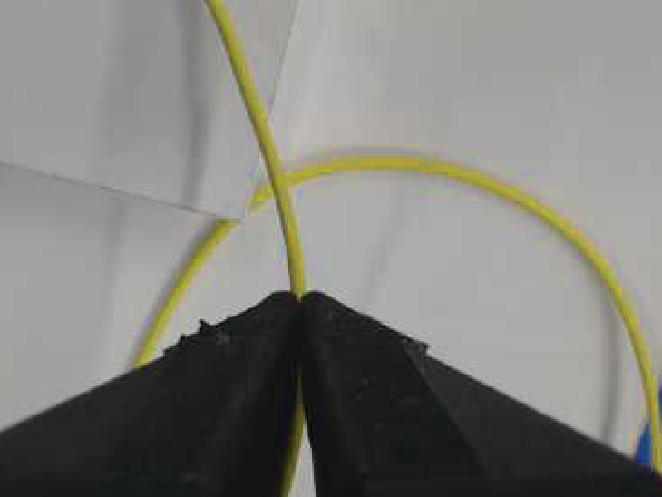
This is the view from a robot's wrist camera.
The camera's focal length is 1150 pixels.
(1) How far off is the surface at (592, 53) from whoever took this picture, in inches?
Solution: Roughly 8.0 inches from the viewpoint.
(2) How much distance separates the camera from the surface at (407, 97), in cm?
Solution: It's about 20.6 centimetres away.
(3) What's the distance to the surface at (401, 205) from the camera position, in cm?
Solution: 21.2 centimetres from the camera.
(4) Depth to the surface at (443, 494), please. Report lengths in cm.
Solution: About 7.5 centimetres from the camera.
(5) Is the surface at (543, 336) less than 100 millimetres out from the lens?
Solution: No
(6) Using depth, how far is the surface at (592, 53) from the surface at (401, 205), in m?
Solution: It comes to 0.043 metres.
